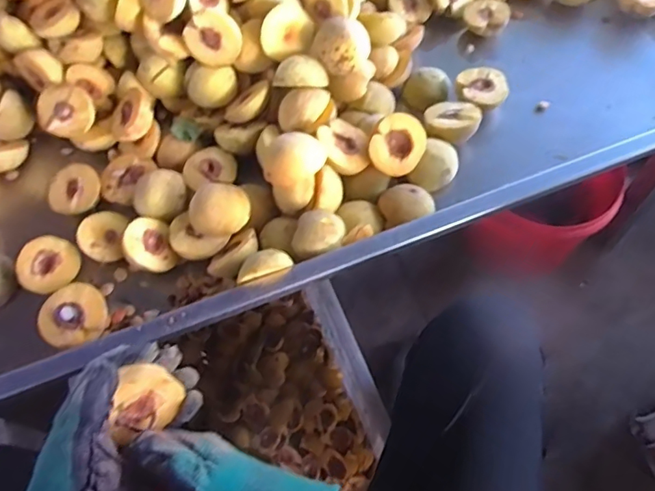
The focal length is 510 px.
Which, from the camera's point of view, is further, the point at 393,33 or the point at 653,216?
the point at 653,216

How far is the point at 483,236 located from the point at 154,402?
61.3 centimetres

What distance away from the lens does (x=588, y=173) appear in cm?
56.9

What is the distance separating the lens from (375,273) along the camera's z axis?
3.501 ft

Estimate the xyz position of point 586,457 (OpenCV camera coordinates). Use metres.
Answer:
(0.432, 0.354, 0.838)

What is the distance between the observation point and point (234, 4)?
65.3 cm

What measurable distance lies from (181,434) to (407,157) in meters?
0.371

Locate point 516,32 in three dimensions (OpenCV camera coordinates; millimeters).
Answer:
(286, -323, 764)

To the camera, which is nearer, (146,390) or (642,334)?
(146,390)

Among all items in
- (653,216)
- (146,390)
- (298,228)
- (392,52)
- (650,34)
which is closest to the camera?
(146,390)

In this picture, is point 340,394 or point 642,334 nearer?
point 340,394

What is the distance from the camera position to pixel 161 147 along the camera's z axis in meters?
0.658

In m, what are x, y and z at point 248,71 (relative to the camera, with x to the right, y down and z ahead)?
(-0.099, -0.218, 0.646)

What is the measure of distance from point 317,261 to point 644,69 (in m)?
0.574

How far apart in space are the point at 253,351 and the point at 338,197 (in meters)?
0.367

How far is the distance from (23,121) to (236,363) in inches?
18.04

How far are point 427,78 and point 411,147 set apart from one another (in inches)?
6.04

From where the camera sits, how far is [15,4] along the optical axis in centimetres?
69.7

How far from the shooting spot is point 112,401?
0.393 metres

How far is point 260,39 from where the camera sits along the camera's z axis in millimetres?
621

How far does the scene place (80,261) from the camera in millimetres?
598

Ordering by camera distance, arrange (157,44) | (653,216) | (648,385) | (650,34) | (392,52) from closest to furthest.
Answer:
(157,44)
(392,52)
(650,34)
(648,385)
(653,216)

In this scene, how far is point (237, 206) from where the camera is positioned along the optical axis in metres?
0.569
